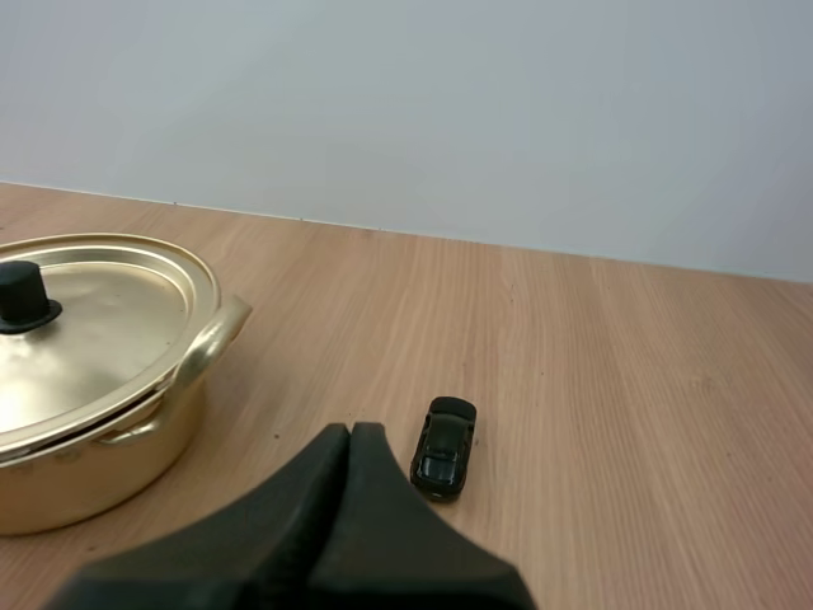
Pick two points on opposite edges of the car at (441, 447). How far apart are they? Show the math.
Actual span ≈ 2.6 cm
Endpoints: (418, 442), (468, 454)
Span in pixels = √((468 - 418)² + (454 - 442)²) = 51 px
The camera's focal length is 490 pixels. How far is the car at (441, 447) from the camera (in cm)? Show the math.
Distance = focal length × actual span / span in pixels = 490 × 2.6 / 51 = 25.0 cm
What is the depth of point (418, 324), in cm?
36.7
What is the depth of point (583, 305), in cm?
39.9
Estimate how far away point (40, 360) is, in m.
0.21
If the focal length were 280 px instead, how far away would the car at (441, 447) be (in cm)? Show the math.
Distance = focal length × actual span / span in pixels = 280 × 2.6 / 51 = 14.3 cm
